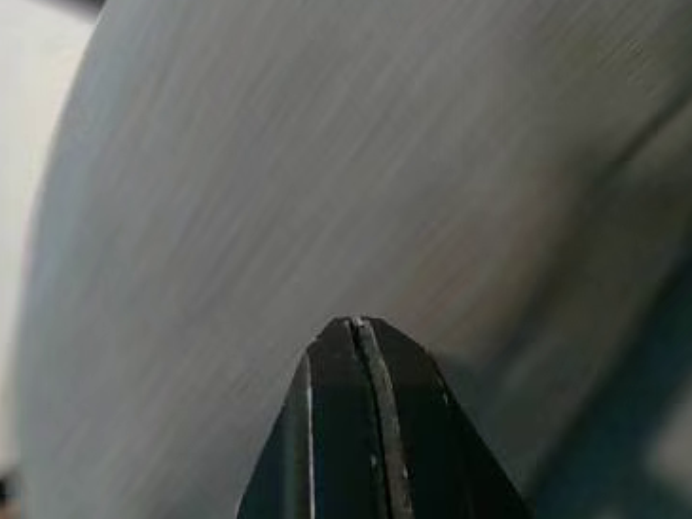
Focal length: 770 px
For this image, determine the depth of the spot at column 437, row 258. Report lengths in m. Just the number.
0.113
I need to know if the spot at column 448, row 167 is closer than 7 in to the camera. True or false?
True.
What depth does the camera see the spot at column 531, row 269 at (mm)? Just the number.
114
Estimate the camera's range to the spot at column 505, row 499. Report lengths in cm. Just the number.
8.0
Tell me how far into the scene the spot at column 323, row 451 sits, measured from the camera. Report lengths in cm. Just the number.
7.9
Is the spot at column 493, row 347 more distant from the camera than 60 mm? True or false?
True.
